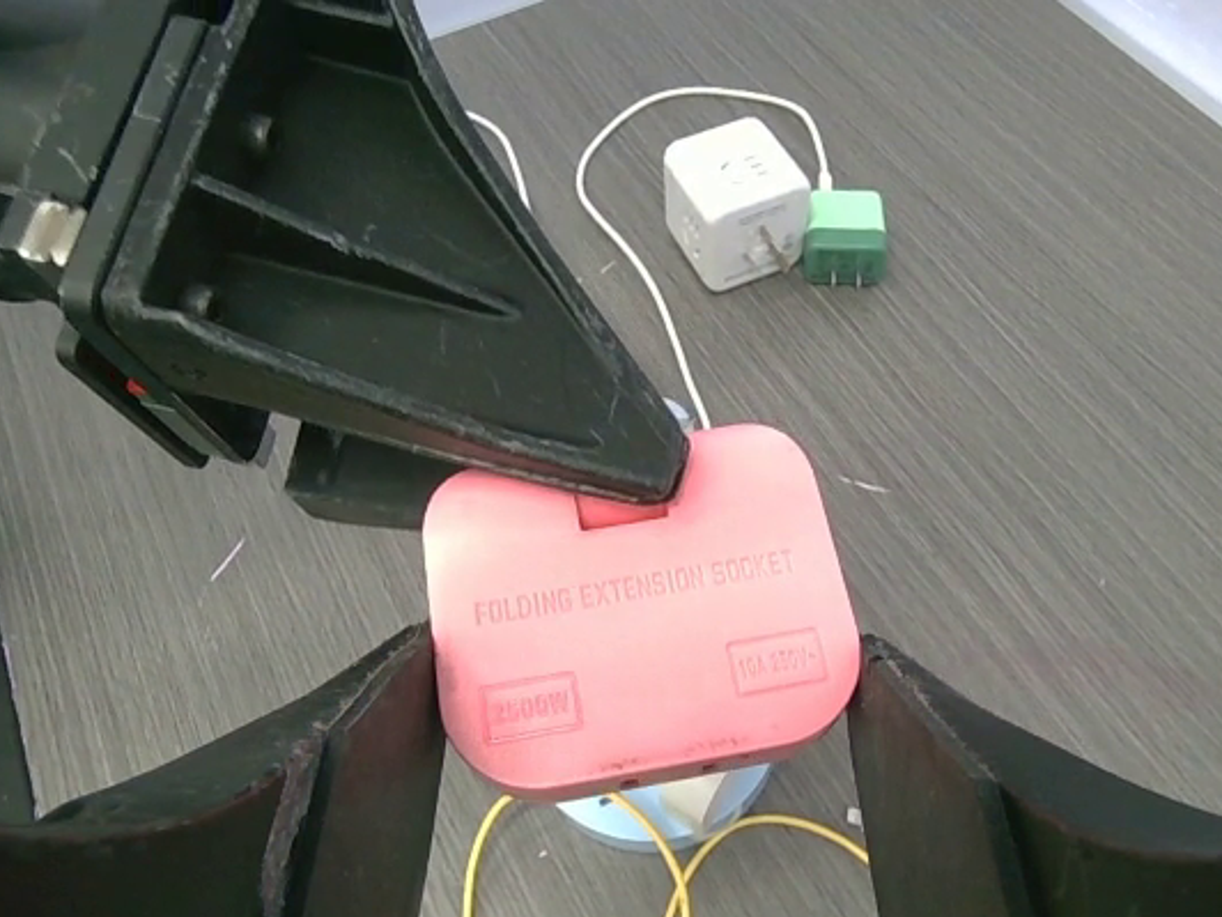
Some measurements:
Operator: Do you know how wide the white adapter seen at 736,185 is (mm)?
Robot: 75 millimetres
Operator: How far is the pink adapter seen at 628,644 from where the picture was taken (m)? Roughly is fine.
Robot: 0.14 metres
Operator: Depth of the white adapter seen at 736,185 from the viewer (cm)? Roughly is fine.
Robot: 43 centimetres
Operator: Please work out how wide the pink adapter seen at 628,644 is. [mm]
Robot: 43 millimetres
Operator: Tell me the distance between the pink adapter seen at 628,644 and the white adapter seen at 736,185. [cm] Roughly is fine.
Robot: 35 centimetres
